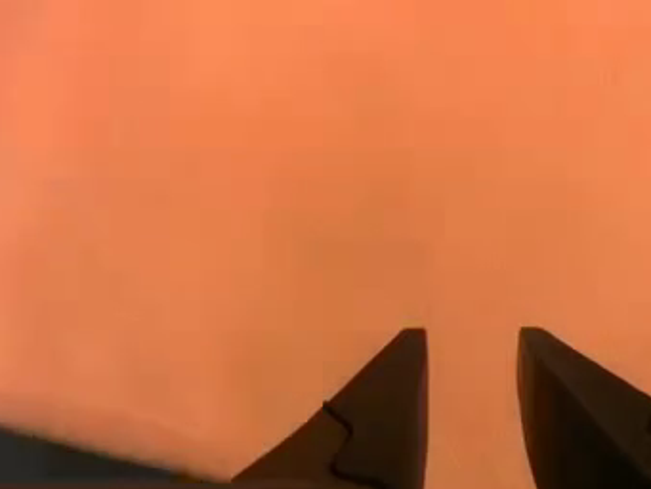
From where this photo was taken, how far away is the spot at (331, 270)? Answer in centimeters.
14.0
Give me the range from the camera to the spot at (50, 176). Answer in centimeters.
13.9
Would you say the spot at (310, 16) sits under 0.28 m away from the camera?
yes
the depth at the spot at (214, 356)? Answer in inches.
5.4
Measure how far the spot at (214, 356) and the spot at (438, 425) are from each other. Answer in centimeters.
5.2
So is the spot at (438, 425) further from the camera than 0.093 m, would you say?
yes
